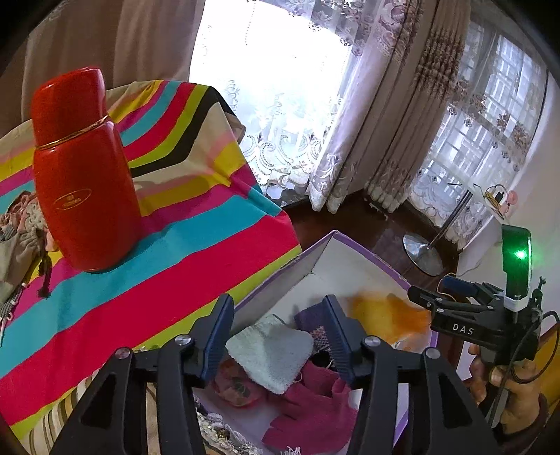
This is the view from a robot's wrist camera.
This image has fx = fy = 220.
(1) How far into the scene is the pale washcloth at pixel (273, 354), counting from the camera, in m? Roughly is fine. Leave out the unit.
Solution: 0.24
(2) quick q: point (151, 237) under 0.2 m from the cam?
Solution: no
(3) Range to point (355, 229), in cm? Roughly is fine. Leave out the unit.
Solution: 140
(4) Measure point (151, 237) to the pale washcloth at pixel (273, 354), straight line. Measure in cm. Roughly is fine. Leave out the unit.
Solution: 22
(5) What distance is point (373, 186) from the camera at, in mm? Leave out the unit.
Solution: 1567
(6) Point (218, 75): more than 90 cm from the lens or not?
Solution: no
